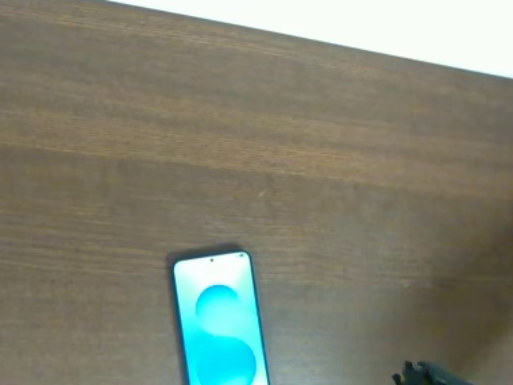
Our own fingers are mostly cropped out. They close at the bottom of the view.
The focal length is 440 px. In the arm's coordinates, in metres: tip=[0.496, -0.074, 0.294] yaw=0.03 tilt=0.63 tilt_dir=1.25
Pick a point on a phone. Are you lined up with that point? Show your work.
Phone: at (212, 278)
Where the gripper would land, going straight down: (119, 308)
Error right in the image ≈ 0.081 m
Error up in the image ≈ 0.027 m
Image right, in the arm's axes = (cos(yaw), sin(yaw)) = (cos(0.03), sin(0.03)) = (1.000, 0.030)
Image up, in the arm's axes = (-sin(yaw), cos(yaw)) = (-0.030, 1.000)
Move = error right × image right + error up × image up = 0.081 × (1.000, 0.030) + 0.027 × (-0.030, 1.000) = (0.080, 0.029) m
Goal = tip + move = (0.496, -0.074) + (0.080, 0.029) = (0.576, -0.045) m
Length of the move = √(0.080² + 0.029²) = 0.085 m
Lined up (within 0.02 m)? 0.085 ≥ 0.02, so no
